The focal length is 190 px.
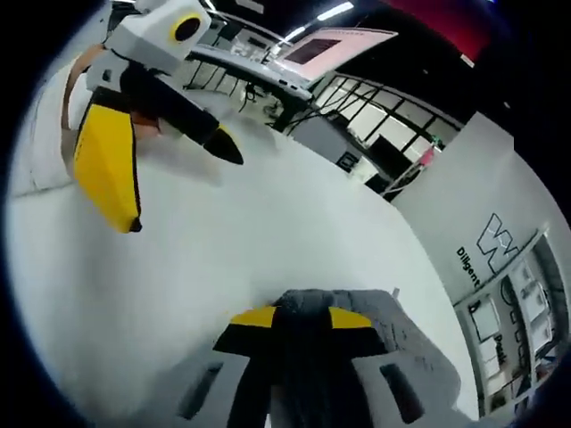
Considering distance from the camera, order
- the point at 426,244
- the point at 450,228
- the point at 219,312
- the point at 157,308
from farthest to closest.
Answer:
the point at 426,244 → the point at 450,228 → the point at 219,312 → the point at 157,308

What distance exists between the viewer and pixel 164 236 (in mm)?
119

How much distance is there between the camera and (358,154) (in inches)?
78.95

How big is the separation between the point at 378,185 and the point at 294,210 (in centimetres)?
246.8

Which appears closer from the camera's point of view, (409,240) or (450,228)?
(409,240)

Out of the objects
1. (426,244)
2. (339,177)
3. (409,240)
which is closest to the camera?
(339,177)

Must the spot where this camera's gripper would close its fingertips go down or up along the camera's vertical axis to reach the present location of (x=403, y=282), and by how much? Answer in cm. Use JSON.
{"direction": "down", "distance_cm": 7.3}

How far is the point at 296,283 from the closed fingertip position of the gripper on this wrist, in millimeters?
48

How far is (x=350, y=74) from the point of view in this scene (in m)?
4.581

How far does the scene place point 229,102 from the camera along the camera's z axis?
29.8cm

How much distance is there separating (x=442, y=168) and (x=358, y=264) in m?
2.614

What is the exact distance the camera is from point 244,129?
0.347m

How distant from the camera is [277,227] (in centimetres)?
21.3

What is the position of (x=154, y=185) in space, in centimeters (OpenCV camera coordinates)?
(-13.2, -3.4, 13.8)

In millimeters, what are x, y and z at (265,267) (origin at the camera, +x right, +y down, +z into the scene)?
(-27, 41, 164)

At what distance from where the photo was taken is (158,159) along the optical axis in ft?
0.520

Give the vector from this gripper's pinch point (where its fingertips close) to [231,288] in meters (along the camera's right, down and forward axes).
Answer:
(-0.060, -0.005, 0.003)

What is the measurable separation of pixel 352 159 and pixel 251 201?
6.841 ft

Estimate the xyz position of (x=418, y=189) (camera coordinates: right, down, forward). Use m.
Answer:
(1.697, -0.455, 2.183)

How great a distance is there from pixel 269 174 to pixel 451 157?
2.734 meters

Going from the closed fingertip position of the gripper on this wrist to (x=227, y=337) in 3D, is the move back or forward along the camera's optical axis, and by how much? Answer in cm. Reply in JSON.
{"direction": "back", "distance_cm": 5.7}

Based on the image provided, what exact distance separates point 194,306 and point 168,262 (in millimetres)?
37

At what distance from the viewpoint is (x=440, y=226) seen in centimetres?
192.2

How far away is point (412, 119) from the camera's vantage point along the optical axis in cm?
300.5

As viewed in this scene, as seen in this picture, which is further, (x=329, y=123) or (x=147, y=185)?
(x=329, y=123)

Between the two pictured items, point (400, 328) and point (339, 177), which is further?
point (339, 177)

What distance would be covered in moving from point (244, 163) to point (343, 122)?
324.9cm
